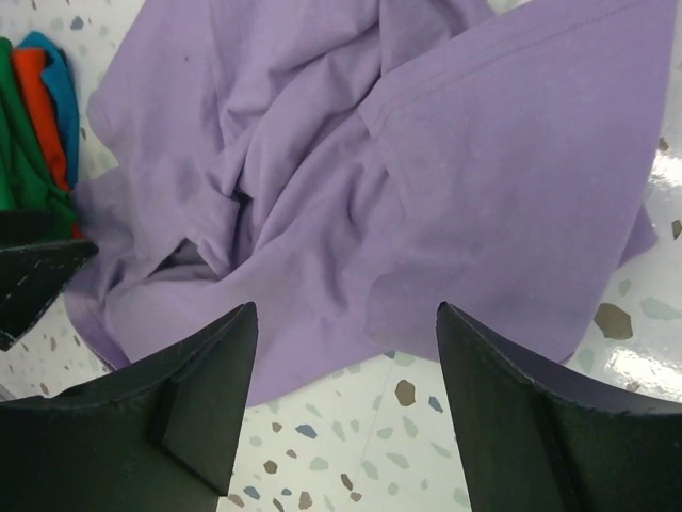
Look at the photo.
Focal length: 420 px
**Question:** If a spotlight crossed the photo starting at the right edge, would it light the fabric at (29, 61) before or after lighting the centre?
**Answer:** After

**Question:** Moving sideways at a steady speed, the fabric at (29, 61) would exit the picture quickest by heading which way, left or right?
**Answer:** Left

